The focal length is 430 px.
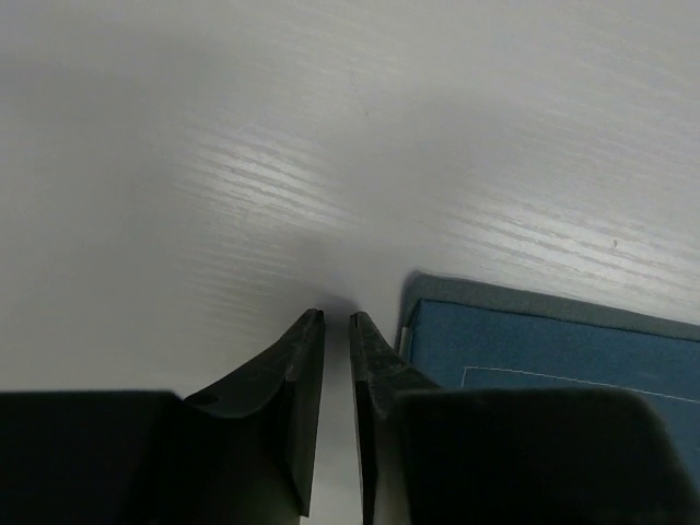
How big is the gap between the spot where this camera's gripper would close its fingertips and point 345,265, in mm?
18

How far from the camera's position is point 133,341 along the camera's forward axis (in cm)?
15.3

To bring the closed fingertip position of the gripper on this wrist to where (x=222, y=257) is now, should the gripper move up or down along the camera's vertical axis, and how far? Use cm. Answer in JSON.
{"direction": "up", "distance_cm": 2.0}

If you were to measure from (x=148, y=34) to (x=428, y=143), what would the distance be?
9.8 centimetres

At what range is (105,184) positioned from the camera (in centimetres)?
14.5

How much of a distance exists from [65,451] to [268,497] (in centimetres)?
4.4

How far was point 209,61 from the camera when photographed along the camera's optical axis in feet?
0.455

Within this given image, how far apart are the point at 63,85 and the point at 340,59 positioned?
0.303 ft

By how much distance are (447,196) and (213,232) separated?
81 mm

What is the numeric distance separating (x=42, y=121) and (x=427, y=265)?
5.47 inches

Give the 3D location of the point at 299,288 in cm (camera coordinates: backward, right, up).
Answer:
(-15.0, -1.9, -0.7)

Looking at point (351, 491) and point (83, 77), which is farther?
point (351, 491)

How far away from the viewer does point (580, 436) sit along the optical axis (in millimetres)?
31

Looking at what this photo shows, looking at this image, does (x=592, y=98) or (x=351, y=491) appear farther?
(x=351, y=491)

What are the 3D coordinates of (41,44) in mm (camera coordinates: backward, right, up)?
(-139, -102, 73)

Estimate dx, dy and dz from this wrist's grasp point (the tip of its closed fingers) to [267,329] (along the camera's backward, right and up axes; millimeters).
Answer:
(-3, -25, -5)

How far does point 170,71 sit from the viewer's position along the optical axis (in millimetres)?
139

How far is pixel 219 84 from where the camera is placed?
140 millimetres

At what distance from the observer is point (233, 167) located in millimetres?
144

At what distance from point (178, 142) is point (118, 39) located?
37 millimetres

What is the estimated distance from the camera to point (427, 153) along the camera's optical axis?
142 mm

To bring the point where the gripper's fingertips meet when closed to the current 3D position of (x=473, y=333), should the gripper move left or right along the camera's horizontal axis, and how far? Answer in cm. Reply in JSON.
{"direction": "right", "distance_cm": 4.8}

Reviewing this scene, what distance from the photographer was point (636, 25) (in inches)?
5.30

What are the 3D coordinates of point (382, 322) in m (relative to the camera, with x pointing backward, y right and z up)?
(-0.152, 0.010, -0.019)
